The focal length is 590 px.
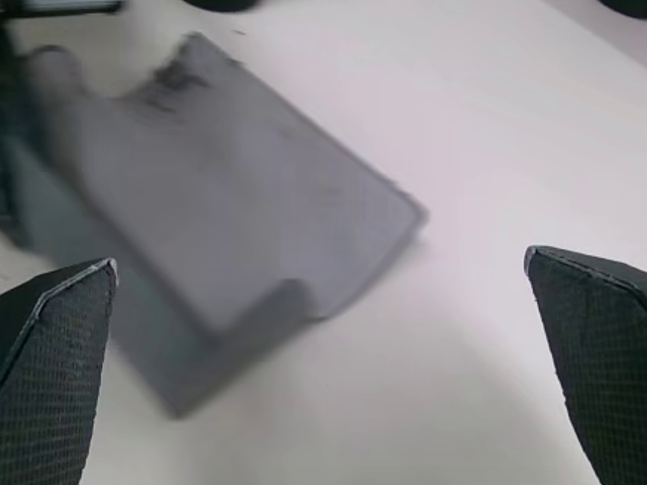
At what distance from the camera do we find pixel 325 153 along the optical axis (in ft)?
0.862

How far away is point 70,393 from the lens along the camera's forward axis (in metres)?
0.077

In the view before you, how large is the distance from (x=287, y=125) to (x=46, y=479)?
0.708 feet

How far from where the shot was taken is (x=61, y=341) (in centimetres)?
7.4

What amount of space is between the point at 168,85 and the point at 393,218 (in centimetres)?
12.1

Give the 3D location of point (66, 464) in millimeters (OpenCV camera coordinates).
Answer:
(-34, 30, 75)

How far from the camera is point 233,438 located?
176mm

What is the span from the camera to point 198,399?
17.9 cm

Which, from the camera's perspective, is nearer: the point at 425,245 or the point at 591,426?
the point at 591,426

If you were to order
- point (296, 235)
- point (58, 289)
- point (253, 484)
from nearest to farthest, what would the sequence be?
point (58, 289) → point (253, 484) → point (296, 235)

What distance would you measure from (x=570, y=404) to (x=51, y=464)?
0.246 feet

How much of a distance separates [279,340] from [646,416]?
139 mm

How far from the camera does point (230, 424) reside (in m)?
0.178

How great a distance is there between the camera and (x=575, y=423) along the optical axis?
9.2 cm

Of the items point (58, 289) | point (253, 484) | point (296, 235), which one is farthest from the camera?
point (296, 235)

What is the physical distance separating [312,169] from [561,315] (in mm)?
171

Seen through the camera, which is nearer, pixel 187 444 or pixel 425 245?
pixel 187 444

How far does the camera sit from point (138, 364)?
0.178 m

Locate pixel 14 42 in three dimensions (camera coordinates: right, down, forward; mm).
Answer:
(-104, -68, 188)

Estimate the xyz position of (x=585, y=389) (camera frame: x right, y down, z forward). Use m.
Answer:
(0.038, 0.021, 0.088)

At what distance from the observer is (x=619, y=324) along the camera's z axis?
0.080 m

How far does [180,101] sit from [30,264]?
0.347 ft

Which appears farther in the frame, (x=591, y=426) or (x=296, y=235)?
(x=296, y=235)
